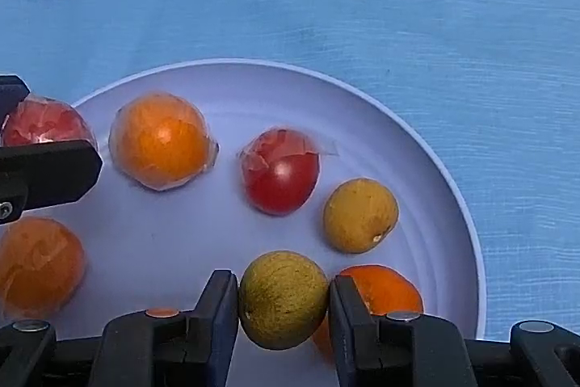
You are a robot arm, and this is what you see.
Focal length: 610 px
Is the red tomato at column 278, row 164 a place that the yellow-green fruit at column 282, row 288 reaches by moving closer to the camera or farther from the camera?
farther
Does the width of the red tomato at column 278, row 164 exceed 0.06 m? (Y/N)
N
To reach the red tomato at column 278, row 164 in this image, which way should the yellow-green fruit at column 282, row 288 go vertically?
up
